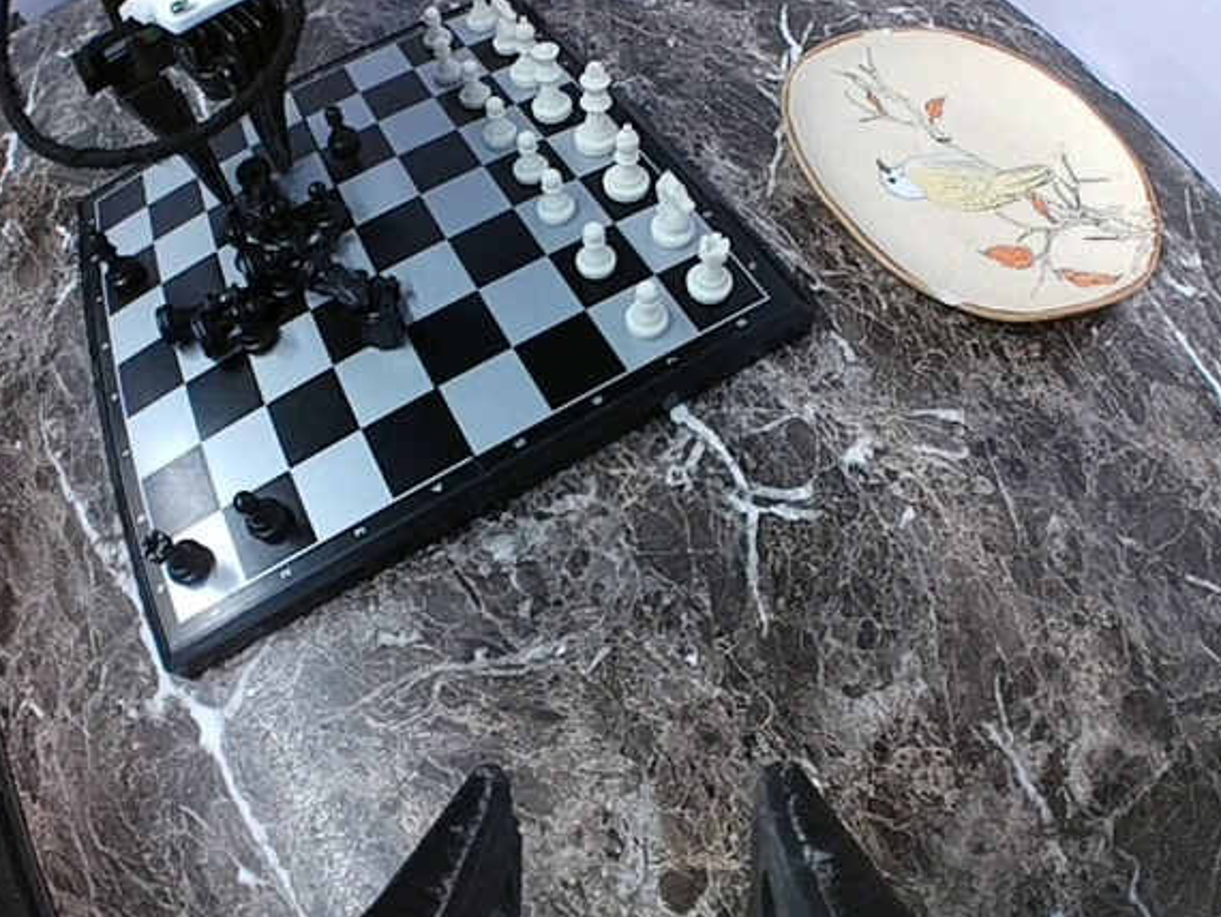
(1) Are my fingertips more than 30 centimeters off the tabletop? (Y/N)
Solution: N
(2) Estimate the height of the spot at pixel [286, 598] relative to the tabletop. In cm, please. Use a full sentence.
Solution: Measured up from the tabletop, the spot at pixel [286, 598] is at 1.6 centimeters.
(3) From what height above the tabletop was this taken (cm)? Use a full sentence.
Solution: The camera is 25.1 centimeters above the tabletop.
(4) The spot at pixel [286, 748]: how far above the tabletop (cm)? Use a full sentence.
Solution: Relative to the tabletop, the height of the spot at pixel [286, 748] is 0.0 centimeters.
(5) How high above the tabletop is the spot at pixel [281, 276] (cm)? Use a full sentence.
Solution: The spot at pixel [281, 276] is 2.6 centimeters above the tabletop.
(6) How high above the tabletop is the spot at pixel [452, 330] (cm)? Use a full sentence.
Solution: The spot at pixel [452, 330] is 1.6 centimeters above the tabletop.
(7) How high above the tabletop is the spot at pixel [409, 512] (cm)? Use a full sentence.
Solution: Relative to the tabletop, the height of the spot at pixel [409, 512] is 1.6 centimeters.
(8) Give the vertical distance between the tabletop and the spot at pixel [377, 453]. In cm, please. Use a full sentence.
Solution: Measured up from the tabletop, the spot at pixel [377, 453] is at 1.7 centimeters.
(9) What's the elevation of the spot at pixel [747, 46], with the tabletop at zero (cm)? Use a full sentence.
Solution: The spot at pixel [747, 46] is 0.0 centimeters above the tabletop.
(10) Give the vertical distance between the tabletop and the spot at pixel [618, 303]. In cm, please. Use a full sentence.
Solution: The spot at pixel [618, 303] is 1.6 centimeters above the tabletop.
